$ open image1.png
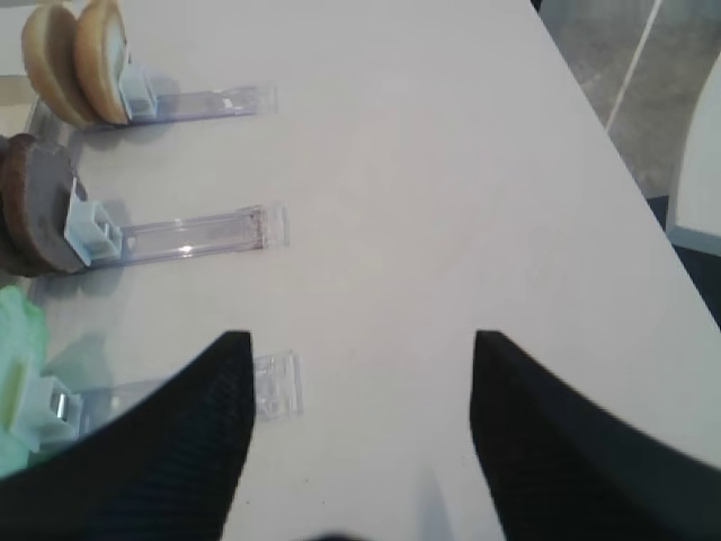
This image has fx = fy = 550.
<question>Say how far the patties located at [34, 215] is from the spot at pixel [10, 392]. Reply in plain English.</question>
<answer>About 103 millimetres, straight-line.</answer>
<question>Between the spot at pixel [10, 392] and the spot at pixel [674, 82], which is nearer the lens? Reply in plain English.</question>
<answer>The spot at pixel [10, 392] is closer to the camera.</answer>
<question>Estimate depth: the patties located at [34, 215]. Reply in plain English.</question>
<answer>The patties located at [34, 215] sits about 326 millimetres away.</answer>
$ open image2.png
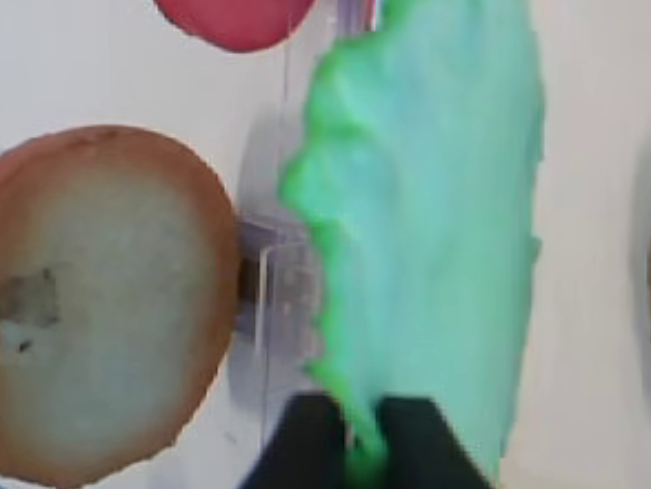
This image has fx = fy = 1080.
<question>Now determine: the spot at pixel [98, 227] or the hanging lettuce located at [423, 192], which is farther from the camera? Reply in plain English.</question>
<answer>That would be the spot at pixel [98, 227].</answer>
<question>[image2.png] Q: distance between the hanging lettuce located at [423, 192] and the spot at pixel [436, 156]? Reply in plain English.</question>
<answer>About 6 millimetres apart.</answer>
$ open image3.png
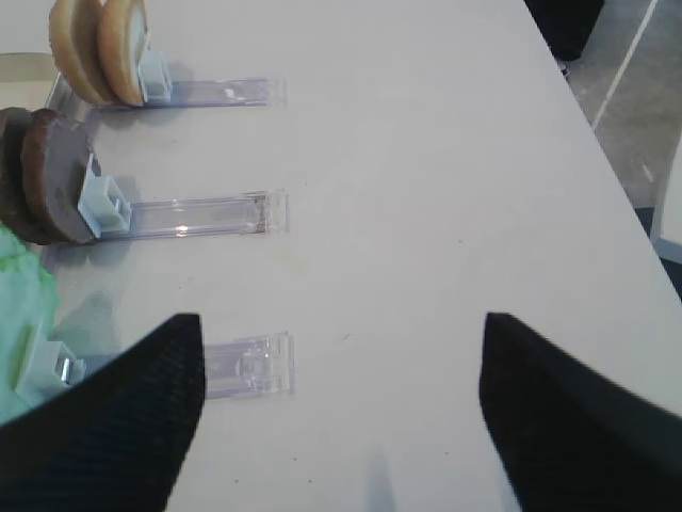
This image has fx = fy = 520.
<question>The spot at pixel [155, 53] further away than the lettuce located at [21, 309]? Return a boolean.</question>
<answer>True</answer>
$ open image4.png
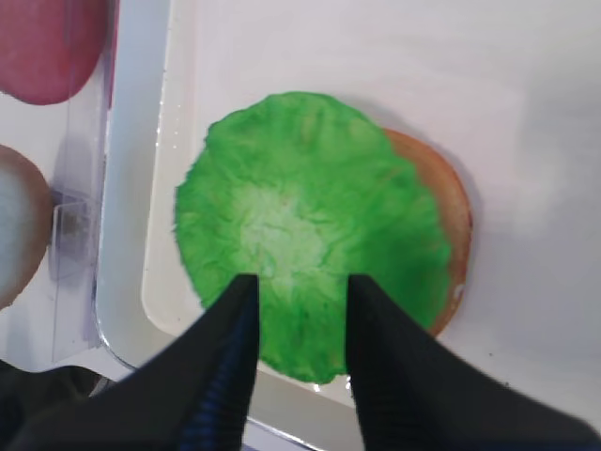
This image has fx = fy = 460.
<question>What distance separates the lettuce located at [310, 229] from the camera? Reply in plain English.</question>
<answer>About 192 millimetres from the camera.</answer>
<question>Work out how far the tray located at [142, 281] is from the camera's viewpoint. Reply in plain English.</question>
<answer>I'd say 259 millimetres.</answer>
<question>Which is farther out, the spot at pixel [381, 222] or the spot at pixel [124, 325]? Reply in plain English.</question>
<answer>It's the spot at pixel [124, 325].</answer>
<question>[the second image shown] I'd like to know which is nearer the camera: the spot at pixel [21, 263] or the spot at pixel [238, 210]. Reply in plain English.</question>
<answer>The spot at pixel [21, 263] is the nearer one.</answer>
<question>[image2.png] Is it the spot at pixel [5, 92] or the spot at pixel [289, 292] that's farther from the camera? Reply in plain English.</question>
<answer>I'd go with the spot at pixel [5, 92].</answer>
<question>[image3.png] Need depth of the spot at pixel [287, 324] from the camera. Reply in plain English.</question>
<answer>The depth is 351 millimetres.</answer>
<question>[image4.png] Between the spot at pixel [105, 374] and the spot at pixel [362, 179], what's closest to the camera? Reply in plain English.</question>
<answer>That would be the spot at pixel [362, 179].</answer>
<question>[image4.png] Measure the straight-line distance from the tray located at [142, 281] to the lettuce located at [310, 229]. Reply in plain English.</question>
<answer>roughly 119 millimetres</answer>
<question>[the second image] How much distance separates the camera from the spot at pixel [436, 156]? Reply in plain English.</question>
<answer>Roughly 129 millimetres.</answer>
